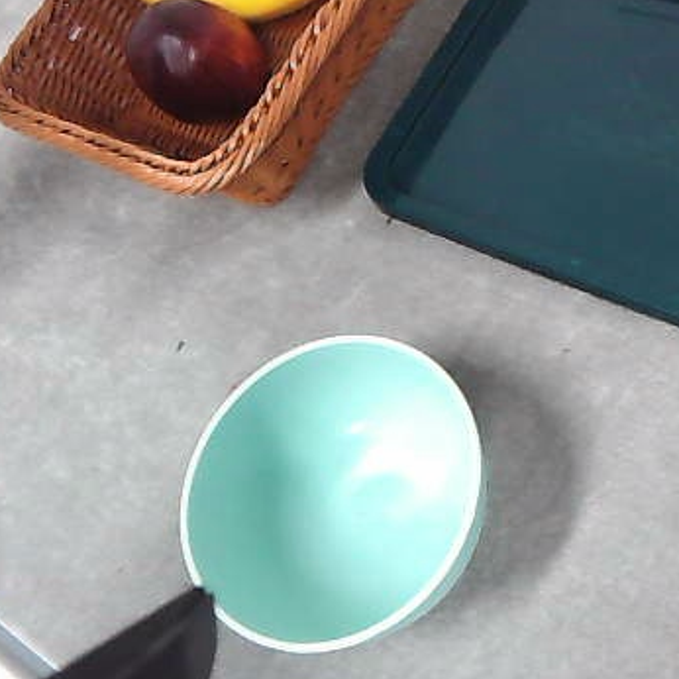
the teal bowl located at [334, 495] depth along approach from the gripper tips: 22.8 centimeters
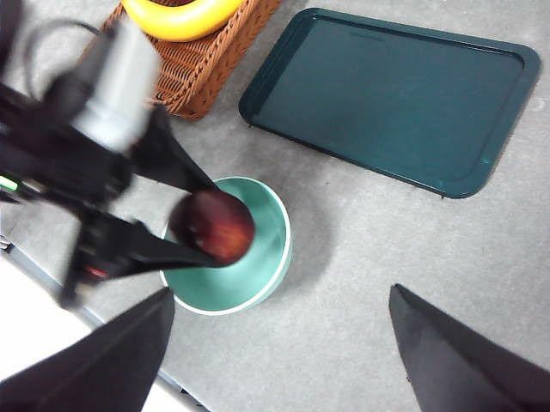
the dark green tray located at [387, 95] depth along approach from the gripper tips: 29.7 centimeters
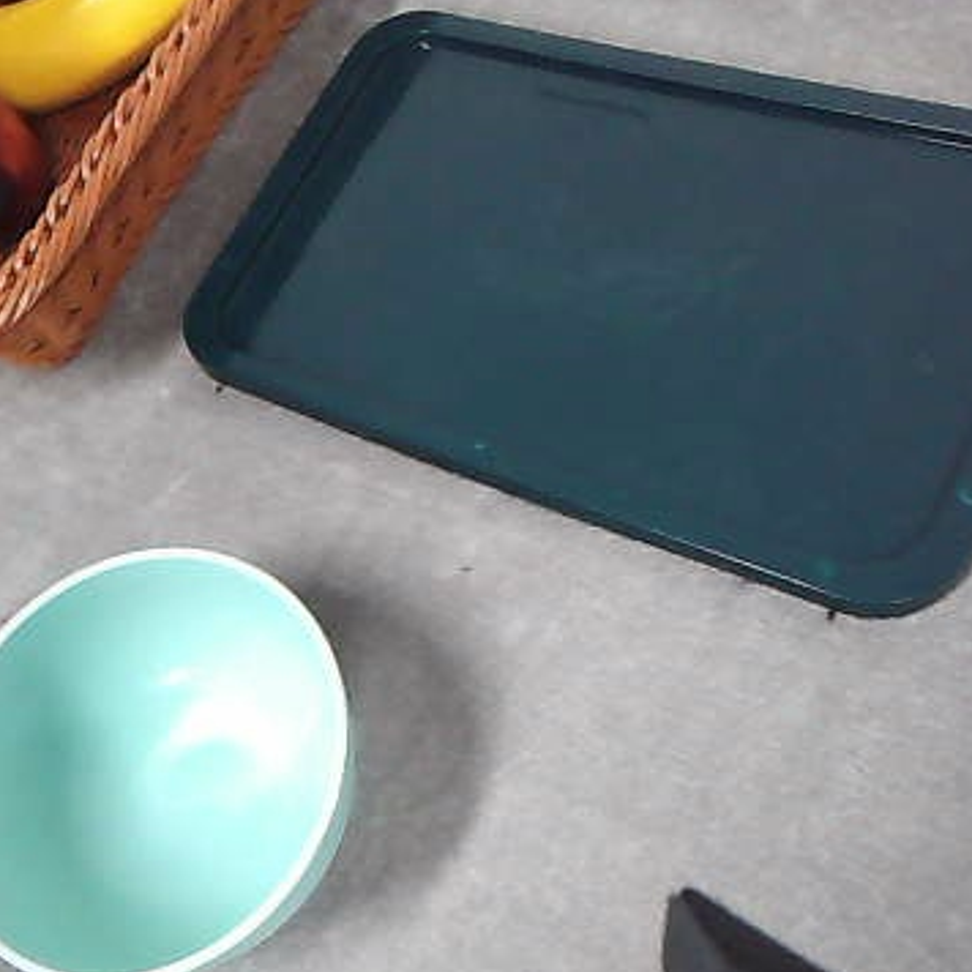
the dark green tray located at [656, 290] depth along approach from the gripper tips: 29.7 centimeters
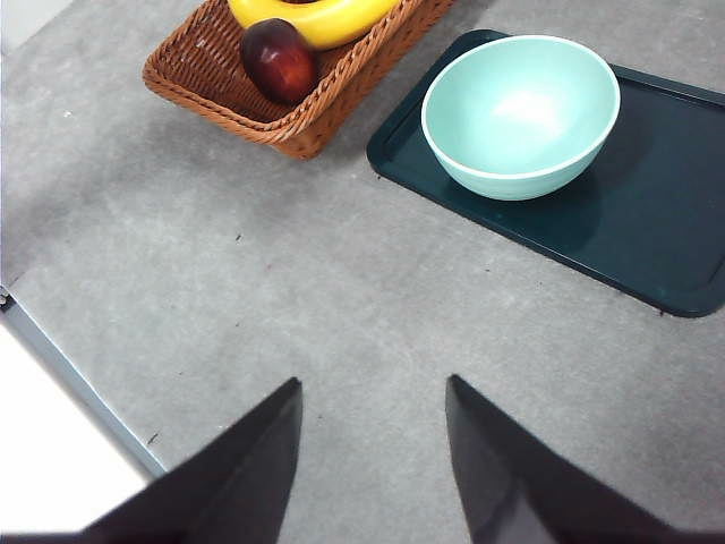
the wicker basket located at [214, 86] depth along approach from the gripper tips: 40.6 centimeters
